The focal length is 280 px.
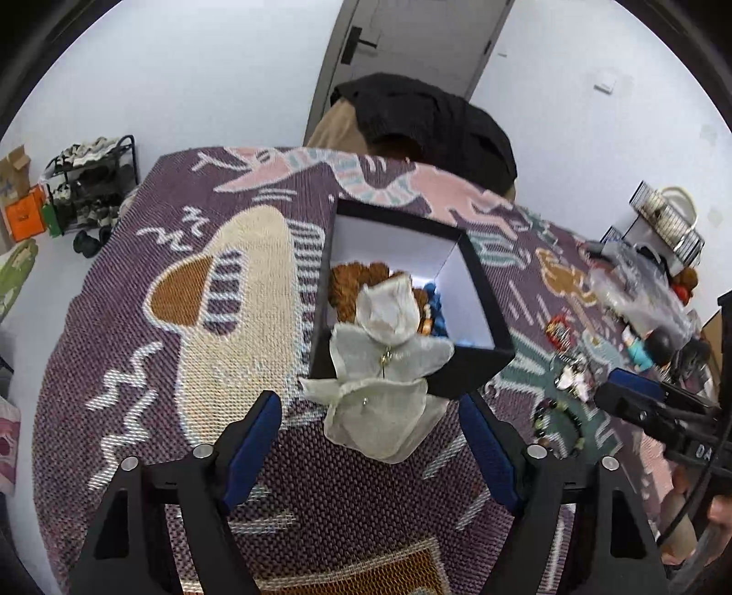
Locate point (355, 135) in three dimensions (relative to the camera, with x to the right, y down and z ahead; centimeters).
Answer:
(-2.5, -35.6, 46.6)

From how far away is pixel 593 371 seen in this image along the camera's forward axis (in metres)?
0.25

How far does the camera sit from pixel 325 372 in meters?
0.13

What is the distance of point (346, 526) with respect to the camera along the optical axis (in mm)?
111

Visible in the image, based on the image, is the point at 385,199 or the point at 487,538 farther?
the point at 385,199

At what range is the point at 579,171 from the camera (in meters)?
0.76

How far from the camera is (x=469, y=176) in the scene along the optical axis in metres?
0.56

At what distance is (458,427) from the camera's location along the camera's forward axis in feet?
0.54

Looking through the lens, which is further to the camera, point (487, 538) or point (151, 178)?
point (151, 178)

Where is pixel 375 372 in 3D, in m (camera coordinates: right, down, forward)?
(0.003, 0.023, 0.119)

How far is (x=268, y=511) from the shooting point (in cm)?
10.6

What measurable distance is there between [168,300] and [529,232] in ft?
1.70

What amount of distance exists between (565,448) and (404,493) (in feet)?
0.49

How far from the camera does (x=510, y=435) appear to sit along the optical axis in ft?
0.26

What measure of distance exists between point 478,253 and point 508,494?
294 millimetres

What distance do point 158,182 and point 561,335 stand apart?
48.2 cm

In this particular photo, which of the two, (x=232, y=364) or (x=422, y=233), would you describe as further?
(x=422, y=233)

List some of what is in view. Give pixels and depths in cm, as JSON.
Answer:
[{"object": "black jewelry box", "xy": [485, 293], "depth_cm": 17.0}, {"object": "pale organza pouch", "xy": [384, 366], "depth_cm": 11.8}]
